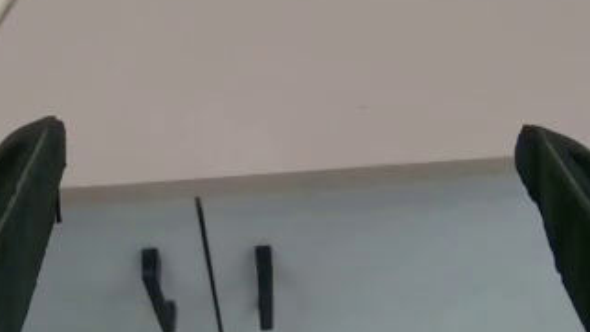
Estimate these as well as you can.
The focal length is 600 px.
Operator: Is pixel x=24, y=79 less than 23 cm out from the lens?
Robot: no
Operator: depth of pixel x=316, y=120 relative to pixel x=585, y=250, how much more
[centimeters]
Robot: 29.2 cm
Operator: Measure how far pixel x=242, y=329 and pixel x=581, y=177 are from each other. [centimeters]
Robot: 47.0 cm
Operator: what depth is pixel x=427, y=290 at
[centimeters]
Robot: 51.9 cm
